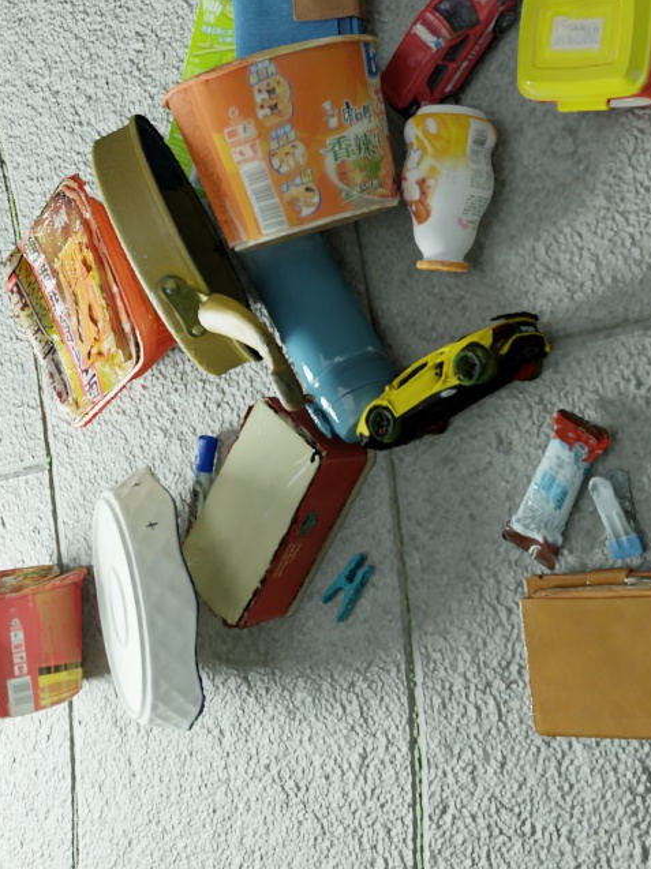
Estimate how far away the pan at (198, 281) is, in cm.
84.5
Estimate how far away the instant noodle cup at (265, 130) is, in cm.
84.3
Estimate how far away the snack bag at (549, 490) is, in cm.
81.5
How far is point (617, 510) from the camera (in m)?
0.783
